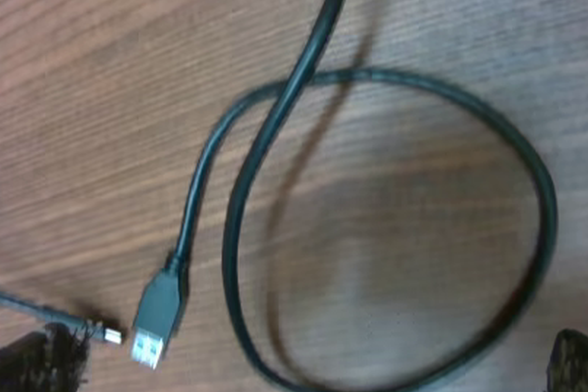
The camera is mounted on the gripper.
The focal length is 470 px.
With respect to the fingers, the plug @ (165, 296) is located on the left.
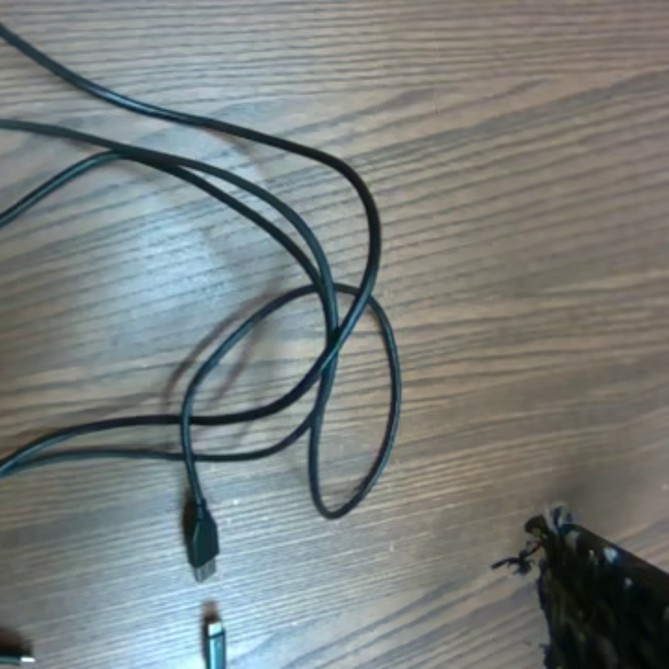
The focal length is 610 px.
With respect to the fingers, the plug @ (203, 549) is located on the left.
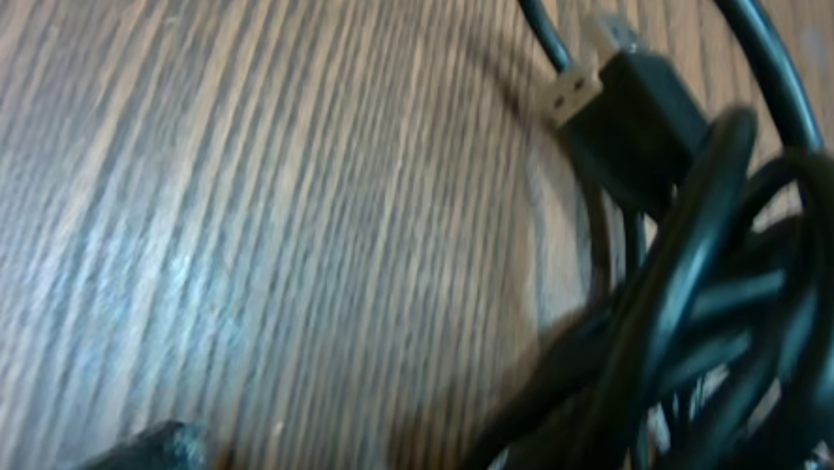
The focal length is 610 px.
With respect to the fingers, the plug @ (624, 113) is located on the right.
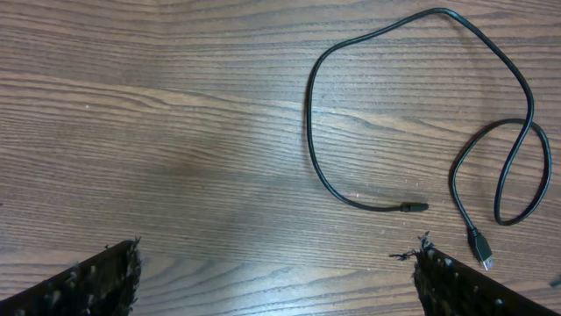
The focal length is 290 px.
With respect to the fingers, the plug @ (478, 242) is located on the right.
